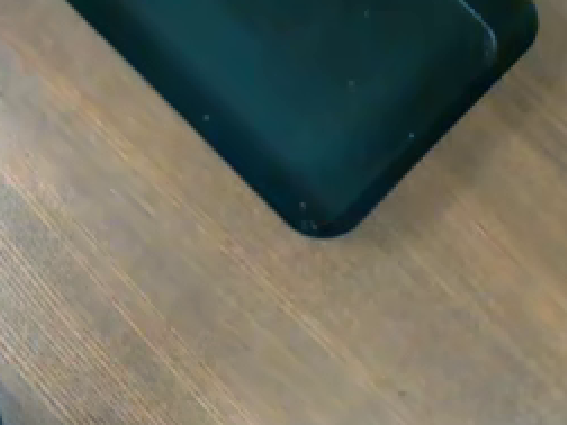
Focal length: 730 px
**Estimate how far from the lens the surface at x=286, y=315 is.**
39.3 cm

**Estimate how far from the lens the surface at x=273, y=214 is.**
39.9 cm

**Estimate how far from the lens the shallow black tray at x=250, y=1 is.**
41.2 cm

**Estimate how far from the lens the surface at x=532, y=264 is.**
40.8 cm

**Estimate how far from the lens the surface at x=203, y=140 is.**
40.0 cm

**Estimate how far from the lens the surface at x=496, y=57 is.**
41.8 cm

